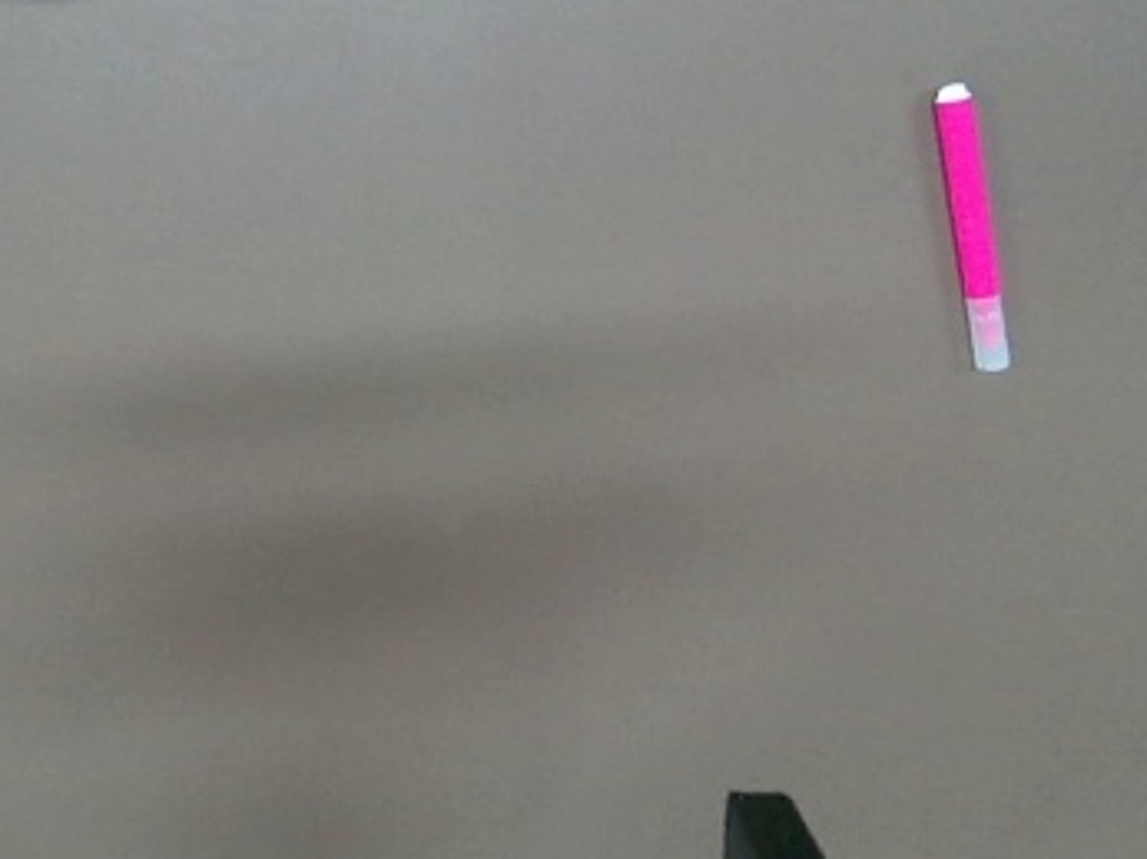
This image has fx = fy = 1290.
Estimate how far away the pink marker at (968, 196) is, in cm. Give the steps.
Physical size ≈ 13.4 cm
Opposite edges: (951, 84), (996, 369)
Size in the image = √((996 - 951)² + (369 - 84)²) = 289 px
Distance = focal length · physical size / size in the image = 1290 · 13.4 / 289 = 59.8 cm
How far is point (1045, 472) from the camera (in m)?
0.609
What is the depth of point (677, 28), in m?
0.558
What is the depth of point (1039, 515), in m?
0.613
